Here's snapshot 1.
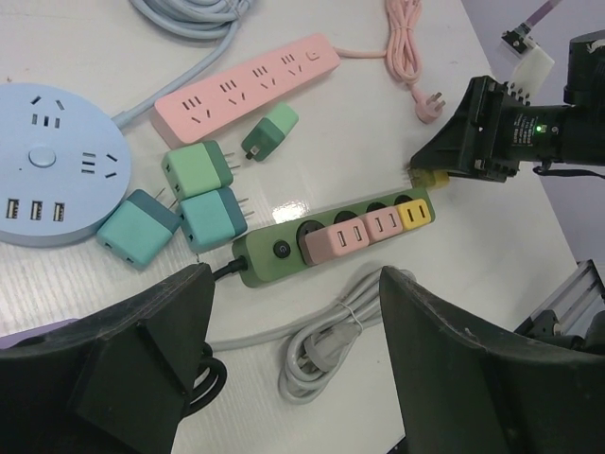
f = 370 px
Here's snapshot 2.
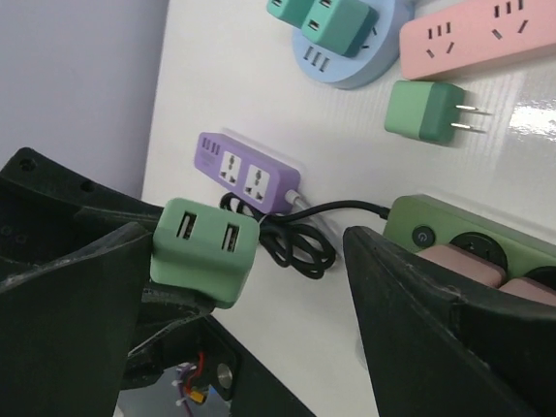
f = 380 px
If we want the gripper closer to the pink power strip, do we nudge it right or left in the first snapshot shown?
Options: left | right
left
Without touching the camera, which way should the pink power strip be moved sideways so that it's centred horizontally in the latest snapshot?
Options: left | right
left
